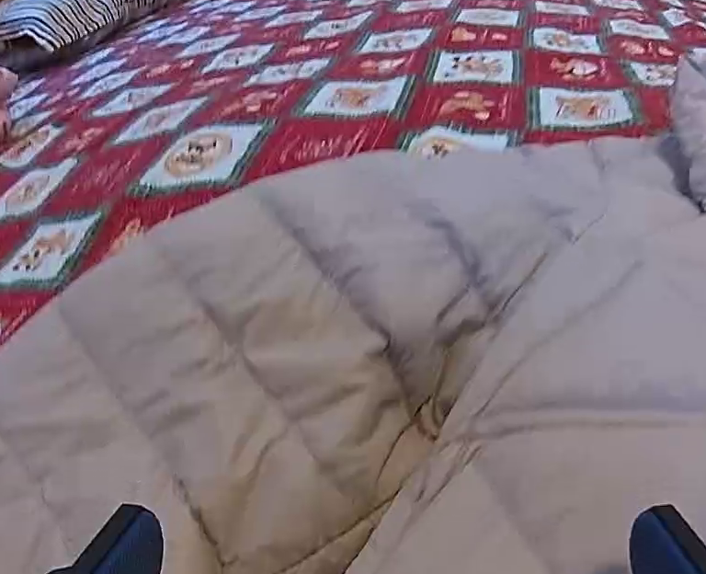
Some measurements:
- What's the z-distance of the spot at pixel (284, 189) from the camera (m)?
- Around 0.246 m.
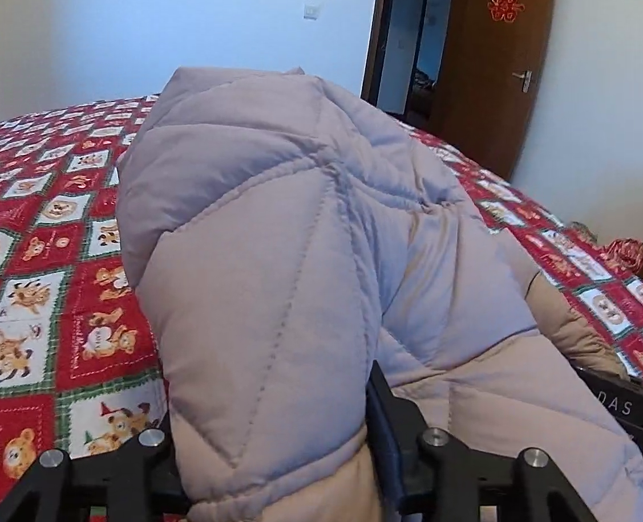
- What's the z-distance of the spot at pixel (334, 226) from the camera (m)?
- Around 0.100 m.
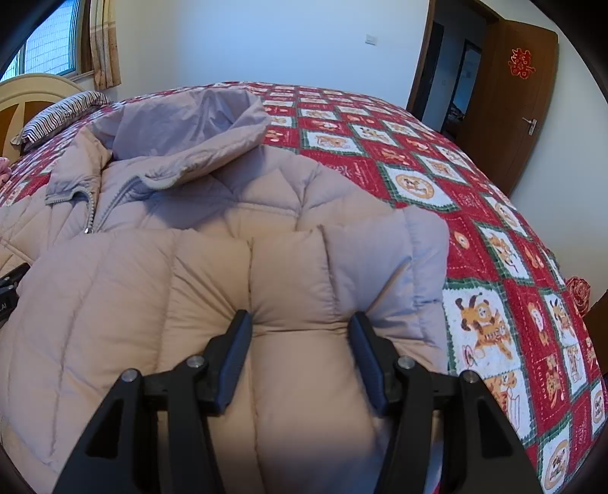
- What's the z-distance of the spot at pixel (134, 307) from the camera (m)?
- Around 0.083 m.
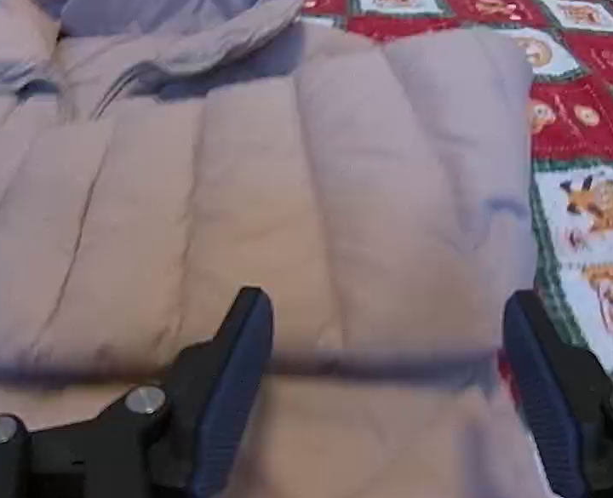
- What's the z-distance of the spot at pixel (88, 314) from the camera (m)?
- Around 0.172 m.
